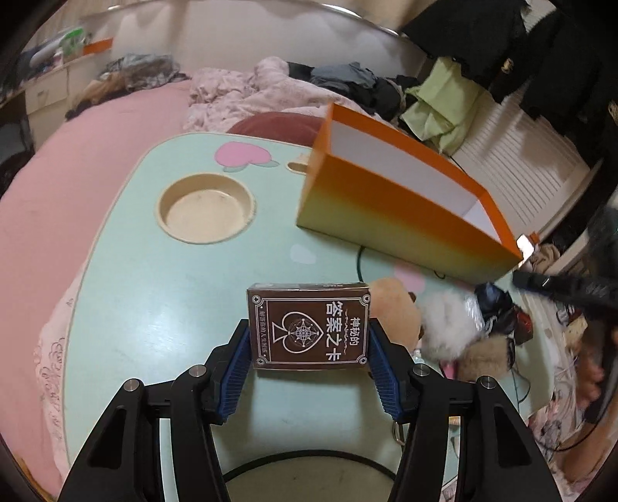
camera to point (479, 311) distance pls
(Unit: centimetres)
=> Roughly 16.0 cm from the viewpoint.
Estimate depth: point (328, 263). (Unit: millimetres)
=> Estimated at 175 mm.
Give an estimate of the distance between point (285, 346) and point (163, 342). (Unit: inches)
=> Just about 2.8 in.
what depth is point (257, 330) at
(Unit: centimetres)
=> 9.7 cm or so.
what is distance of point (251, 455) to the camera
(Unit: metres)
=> 0.089 m, roughly.
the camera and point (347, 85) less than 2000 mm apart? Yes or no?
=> yes
